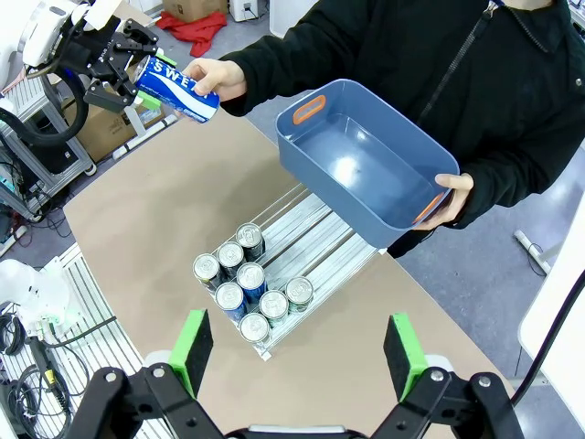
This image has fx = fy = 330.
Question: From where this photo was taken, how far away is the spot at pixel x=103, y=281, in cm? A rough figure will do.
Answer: About 72 centimetres.

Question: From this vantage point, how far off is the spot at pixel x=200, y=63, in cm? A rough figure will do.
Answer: About 45 centimetres.

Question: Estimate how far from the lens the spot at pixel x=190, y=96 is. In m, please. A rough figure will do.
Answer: About 0.42 metres.

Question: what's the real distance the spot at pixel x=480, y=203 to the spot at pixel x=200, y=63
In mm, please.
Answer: About 516 millimetres.

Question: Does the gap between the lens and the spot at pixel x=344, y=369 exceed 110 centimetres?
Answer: Nope.

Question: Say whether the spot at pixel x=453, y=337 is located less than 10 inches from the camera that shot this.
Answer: Nope.

